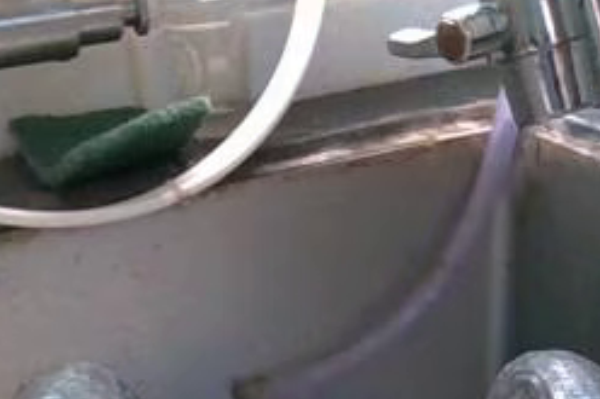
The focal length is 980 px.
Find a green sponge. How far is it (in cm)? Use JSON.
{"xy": [68, 148], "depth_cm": 38.4}
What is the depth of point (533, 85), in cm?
26.0
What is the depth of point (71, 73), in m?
0.40
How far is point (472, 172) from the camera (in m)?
0.43
